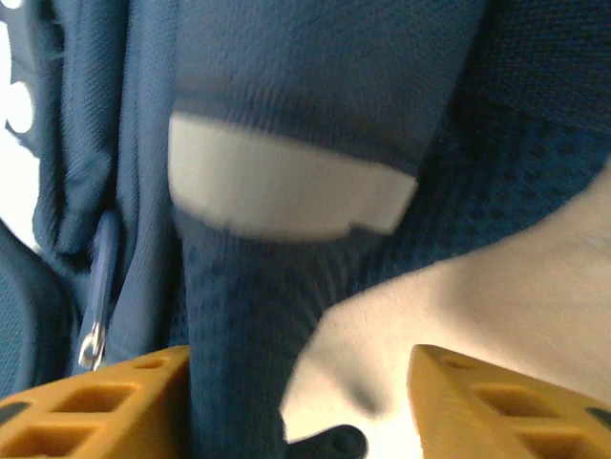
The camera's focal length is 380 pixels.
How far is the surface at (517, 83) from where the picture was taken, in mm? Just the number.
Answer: 79
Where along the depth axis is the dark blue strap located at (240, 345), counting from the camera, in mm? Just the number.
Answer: 65
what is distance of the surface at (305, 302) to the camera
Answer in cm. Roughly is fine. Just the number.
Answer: 7
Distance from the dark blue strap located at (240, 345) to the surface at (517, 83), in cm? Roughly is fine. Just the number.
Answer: 8
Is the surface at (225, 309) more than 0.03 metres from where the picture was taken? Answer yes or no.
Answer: Yes.
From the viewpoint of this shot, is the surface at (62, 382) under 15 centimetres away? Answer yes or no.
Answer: Yes.
